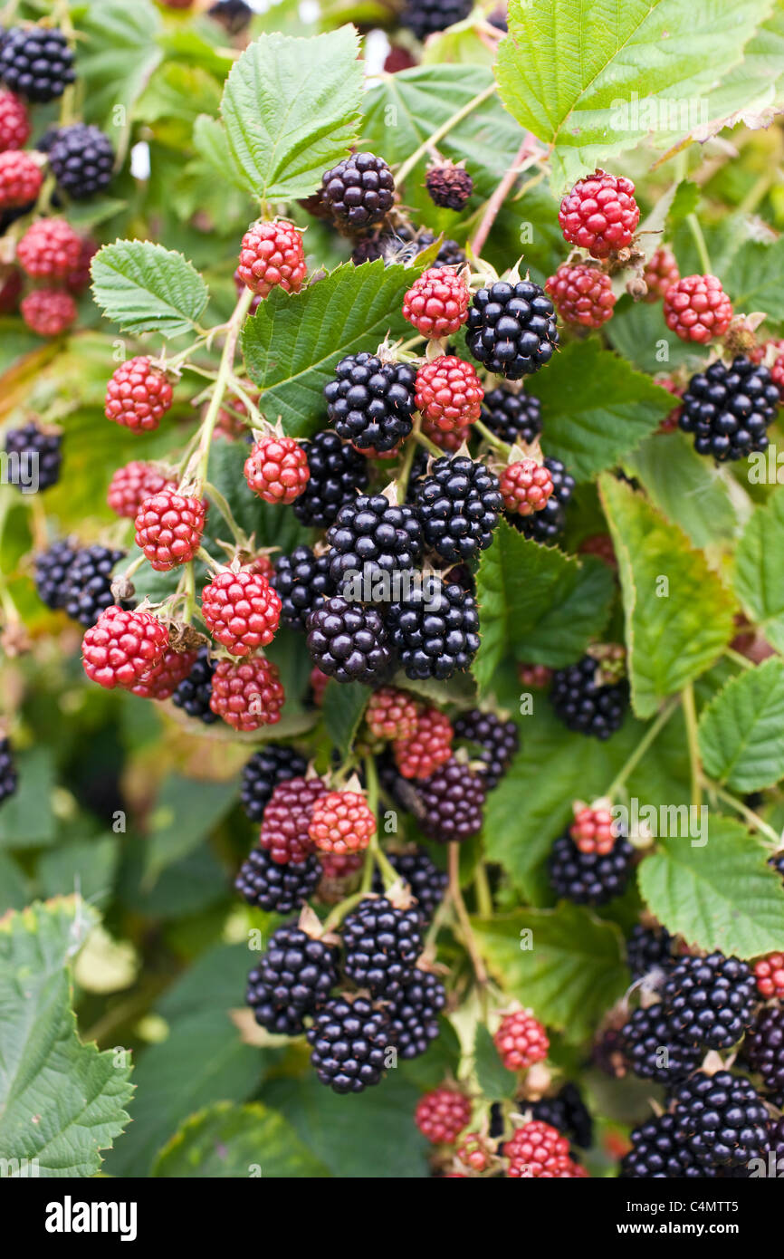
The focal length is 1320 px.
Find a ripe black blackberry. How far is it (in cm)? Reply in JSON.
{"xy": [291, 981], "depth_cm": 29.5}
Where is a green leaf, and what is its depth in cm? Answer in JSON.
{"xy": [664, 600], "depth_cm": 32.8}
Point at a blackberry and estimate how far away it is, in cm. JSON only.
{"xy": [458, 506], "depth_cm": 26.8}
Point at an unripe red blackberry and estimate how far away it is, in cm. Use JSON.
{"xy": [599, 213], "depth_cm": 27.5}
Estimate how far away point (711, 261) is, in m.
0.35
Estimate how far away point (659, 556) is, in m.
0.32
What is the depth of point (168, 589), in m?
0.30
